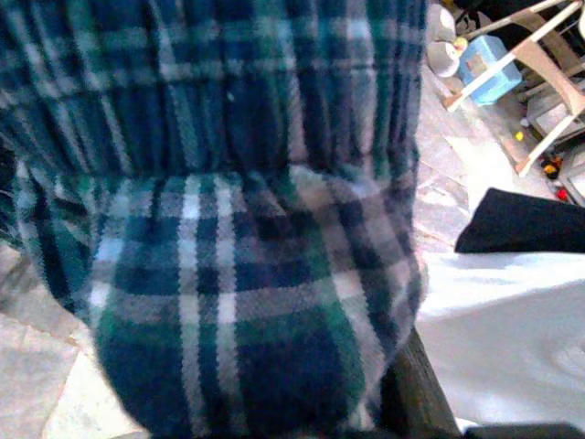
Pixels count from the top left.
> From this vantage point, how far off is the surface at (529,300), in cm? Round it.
Looks like 33 centimetres.
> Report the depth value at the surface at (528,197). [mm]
About 339 millimetres from the camera.
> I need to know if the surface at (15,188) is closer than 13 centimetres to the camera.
yes
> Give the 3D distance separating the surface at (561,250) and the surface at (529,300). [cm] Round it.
They're about 5 centimetres apart.
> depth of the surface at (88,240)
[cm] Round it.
Its depth is about 8 centimetres.
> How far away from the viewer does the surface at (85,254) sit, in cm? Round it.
It's roughly 8 centimetres from the lens.
